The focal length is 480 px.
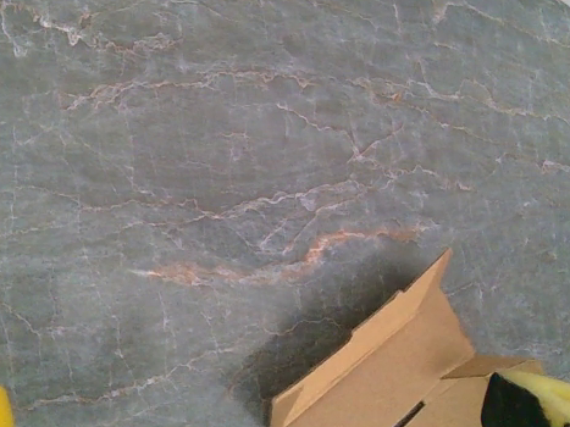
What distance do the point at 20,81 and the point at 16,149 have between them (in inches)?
1.25

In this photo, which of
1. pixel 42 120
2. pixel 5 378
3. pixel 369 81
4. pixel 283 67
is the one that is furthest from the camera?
pixel 369 81

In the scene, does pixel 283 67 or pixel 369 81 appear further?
pixel 369 81

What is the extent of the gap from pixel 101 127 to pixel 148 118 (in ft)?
0.076

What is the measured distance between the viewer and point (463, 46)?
0.353 meters

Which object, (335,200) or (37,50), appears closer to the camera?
(37,50)

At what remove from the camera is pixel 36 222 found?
0.198m

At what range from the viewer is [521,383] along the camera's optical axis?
0.283ft

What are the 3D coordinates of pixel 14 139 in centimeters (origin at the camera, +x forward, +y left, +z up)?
(19.9, 11.8, 3.2)

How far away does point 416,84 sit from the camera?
324 millimetres

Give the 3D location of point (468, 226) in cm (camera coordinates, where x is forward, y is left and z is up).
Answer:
(32.6, -11.9, -0.9)

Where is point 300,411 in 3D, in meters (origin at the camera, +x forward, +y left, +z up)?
(0.243, -0.008, -0.101)

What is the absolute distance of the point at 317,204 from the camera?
27.1cm

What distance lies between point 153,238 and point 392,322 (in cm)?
13.7

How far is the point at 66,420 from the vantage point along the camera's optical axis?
0.192 meters

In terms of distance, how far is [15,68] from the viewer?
20.4 cm

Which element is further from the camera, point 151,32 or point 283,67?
point 283,67

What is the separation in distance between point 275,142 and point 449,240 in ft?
0.439

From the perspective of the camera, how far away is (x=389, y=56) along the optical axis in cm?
31.7

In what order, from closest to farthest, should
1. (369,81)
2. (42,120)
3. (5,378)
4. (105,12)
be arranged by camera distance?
(5,378) → (42,120) → (105,12) → (369,81)

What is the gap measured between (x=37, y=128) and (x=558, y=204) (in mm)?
359

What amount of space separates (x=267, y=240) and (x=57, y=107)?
4.74 inches

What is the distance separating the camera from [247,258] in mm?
245
